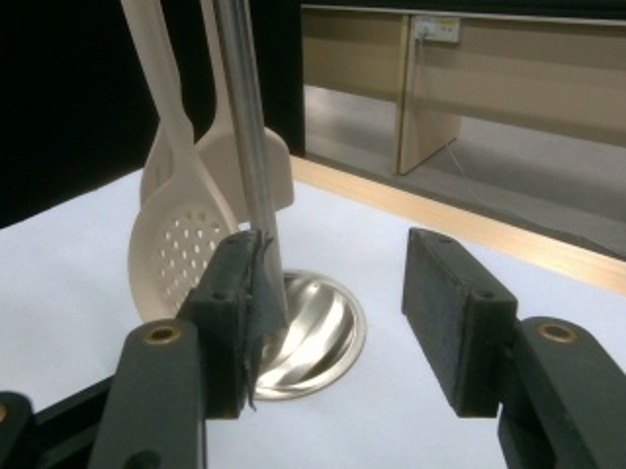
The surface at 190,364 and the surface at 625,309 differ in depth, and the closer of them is the surface at 190,364.
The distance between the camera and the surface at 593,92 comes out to 1.40 m.
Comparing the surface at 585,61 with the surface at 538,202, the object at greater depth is the surface at 538,202.
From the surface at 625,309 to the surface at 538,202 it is 1.60 m.
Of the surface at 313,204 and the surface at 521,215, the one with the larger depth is the surface at 521,215.
